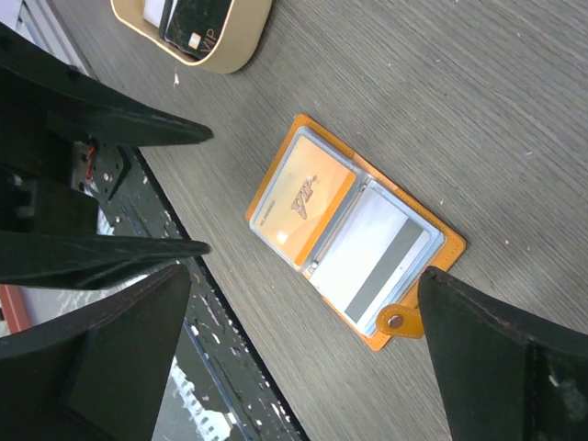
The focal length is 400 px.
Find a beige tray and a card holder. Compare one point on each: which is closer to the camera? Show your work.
Beige tray: at (231, 54), depth ≈ 31.9 cm
Card holder: at (338, 220), depth ≈ 28.4 cm
Compare the depths: 28.4 < 31.9
Closer to the camera: card holder
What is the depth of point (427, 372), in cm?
26.3
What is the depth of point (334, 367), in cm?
31.0
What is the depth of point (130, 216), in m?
0.47
